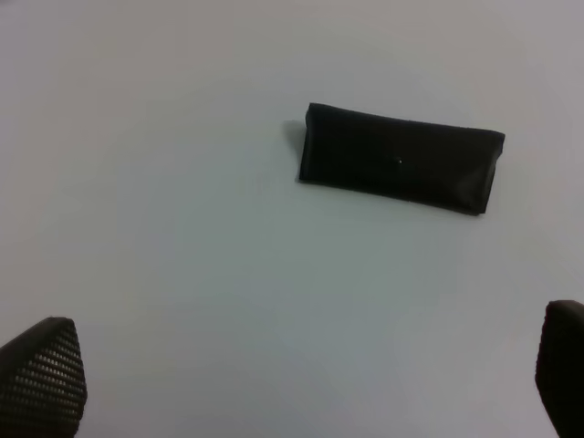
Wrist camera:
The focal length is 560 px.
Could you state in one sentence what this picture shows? The picture shows a black, oblong case or pouch on a light surface, with the dark tips of a gripper visible at the lower edges.
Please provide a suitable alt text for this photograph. A black rectangular case or pouch lies on a plain, pale surface.
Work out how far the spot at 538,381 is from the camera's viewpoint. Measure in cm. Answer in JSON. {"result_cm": 12.2}
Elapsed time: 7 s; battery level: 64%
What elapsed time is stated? 7 s
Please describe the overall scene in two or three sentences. A dark, rectangular case or pouch rests at a slight angle on a smooth, pale surface. Two dark gripper fingers are partly visible at the lower left and right edges, and the one on the left has a ridged texture. The rest of the surface is largely empty.
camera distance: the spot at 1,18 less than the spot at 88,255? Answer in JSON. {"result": false}
